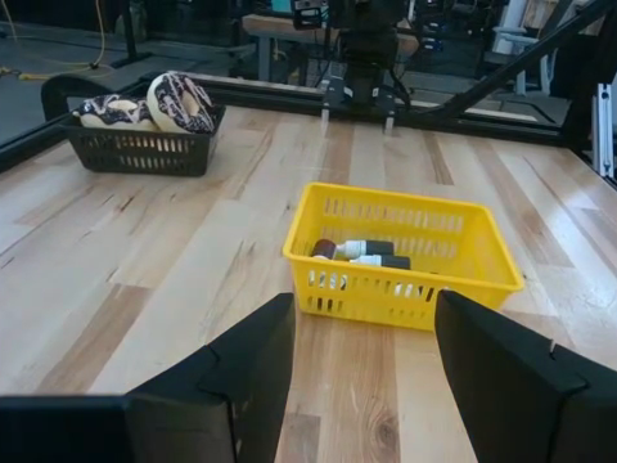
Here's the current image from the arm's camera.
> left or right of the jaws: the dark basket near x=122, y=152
Left
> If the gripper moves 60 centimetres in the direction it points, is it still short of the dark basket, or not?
No
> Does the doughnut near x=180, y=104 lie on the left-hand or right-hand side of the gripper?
Left
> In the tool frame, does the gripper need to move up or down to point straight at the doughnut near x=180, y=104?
Up
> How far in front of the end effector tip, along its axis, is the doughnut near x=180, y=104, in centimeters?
Approximately 37.9 centimetres
